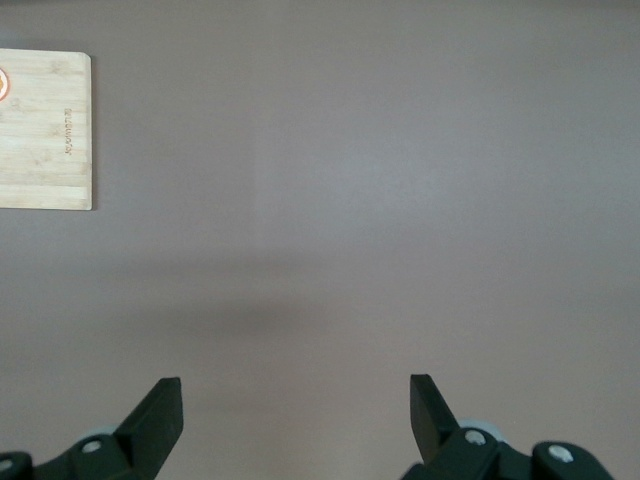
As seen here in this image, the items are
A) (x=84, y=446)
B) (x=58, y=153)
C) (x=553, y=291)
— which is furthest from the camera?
(x=553, y=291)

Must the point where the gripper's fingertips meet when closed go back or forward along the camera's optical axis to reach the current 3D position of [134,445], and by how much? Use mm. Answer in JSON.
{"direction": "back", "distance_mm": 50}

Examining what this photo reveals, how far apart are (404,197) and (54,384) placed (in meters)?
0.652

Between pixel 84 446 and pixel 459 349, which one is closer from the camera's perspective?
pixel 84 446

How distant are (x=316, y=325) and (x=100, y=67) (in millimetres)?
529

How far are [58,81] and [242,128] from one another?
0.285 meters

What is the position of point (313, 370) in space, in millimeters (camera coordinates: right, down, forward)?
(-15, 213, 637)

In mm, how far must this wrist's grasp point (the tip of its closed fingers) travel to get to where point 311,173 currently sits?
478

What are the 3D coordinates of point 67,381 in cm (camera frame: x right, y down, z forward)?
(-42.2, 23.2, 63.5)

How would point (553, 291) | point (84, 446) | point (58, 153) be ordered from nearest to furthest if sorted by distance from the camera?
point (84, 446), point (58, 153), point (553, 291)

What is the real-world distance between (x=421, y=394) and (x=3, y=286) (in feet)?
2.409

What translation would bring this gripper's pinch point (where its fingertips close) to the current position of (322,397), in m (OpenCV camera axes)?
(0.011, 0.199, 0.477)

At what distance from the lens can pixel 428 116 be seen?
23.87 inches

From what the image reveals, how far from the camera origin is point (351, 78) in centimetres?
60.1

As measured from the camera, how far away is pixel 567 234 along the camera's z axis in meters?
0.623

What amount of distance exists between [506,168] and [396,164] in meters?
0.176

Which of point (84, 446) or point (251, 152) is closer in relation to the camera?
point (84, 446)

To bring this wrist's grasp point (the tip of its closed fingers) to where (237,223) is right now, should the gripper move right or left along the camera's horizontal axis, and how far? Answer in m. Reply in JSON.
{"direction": "left", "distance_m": 0.125}

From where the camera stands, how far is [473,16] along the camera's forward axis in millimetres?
595

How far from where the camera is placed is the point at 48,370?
24.91 inches

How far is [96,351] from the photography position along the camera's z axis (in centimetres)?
63.1

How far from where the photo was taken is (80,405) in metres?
0.638

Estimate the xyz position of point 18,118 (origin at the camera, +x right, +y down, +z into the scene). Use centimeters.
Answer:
(-46.3, -18.7, 58.4)

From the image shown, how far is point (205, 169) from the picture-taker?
24.01 inches

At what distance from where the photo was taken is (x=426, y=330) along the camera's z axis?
2.079 feet

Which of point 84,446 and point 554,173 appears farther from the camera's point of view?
point 554,173

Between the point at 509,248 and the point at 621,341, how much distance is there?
9.79 inches
